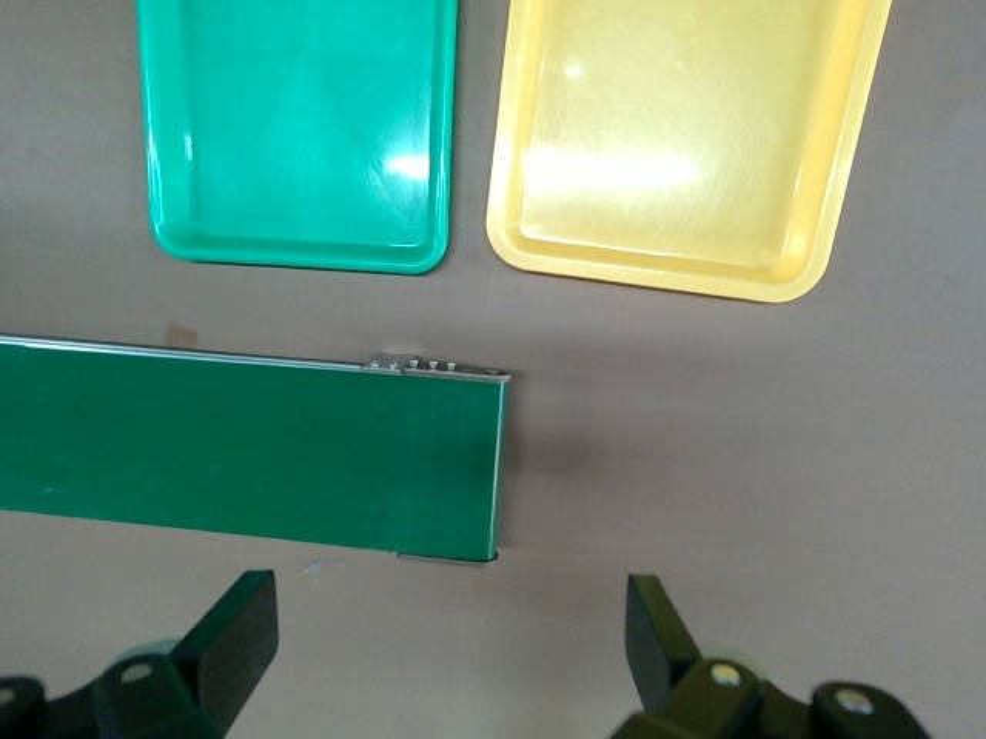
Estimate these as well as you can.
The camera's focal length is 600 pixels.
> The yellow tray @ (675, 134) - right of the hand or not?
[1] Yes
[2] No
[1] Yes
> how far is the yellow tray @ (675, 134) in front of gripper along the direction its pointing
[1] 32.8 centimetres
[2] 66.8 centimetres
[1] 32.8 centimetres
